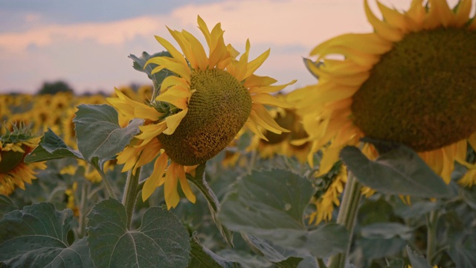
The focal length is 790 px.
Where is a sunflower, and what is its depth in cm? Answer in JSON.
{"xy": [195, 109], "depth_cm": 122.4}
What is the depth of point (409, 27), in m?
1.022
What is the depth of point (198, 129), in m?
1.226
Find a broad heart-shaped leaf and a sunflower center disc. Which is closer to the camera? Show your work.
Broad heart-shaped leaf: pixel (280, 213), depth ≈ 100.5 cm
Sunflower center disc: pixel (209, 117), depth ≈ 122.4 cm
Compare the depths: 100.5 < 122.4
Closer to the camera: broad heart-shaped leaf
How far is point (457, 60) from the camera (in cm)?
101.2
